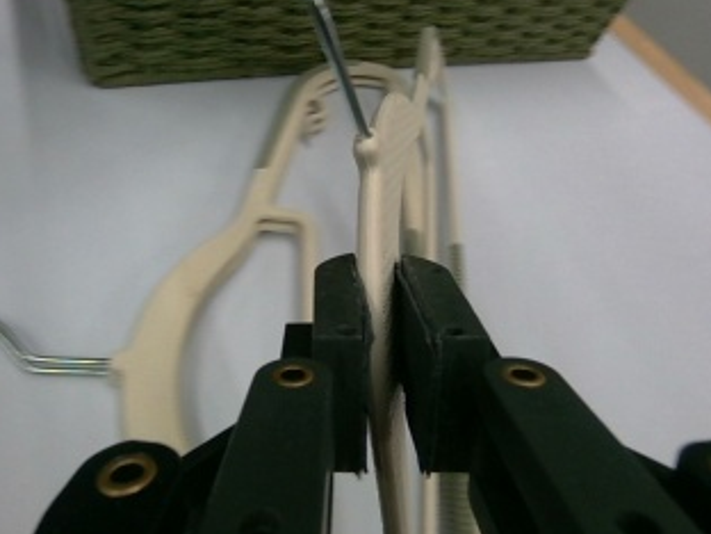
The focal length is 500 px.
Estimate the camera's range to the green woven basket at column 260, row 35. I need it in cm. 26.9 centimeters
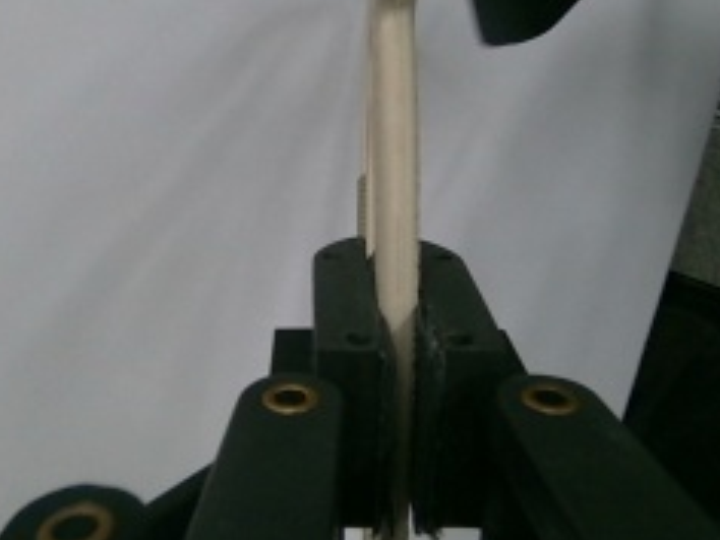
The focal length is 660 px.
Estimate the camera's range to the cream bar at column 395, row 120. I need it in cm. 9.2 centimeters
